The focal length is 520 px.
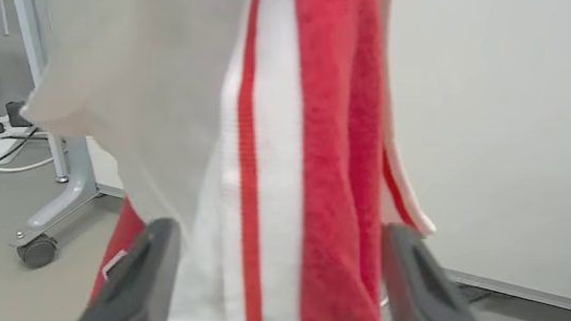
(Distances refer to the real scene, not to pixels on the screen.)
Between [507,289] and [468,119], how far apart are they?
0.281 metres

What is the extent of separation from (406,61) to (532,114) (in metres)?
0.168

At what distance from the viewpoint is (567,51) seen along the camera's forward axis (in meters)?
0.594

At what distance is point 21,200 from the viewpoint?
1.090 metres

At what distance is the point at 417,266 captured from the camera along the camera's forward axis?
0.300 ft

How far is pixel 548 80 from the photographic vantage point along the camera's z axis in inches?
24.19

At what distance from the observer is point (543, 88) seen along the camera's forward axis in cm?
62.0

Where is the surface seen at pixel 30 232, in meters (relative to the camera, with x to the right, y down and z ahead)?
(-0.446, 0.125, 0.881)

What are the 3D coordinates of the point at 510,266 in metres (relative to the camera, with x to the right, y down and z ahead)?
(0.330, 0.156, 0.740)

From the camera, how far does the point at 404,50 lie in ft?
2.182

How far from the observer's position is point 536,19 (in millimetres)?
592

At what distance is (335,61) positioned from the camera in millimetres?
99

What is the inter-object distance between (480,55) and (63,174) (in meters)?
0.919

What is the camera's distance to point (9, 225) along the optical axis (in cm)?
101.1

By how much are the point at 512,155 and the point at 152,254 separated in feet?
2.164

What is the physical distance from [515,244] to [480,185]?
0.107m

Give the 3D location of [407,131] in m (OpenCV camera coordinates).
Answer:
(0.165, -0.038, 0.707)
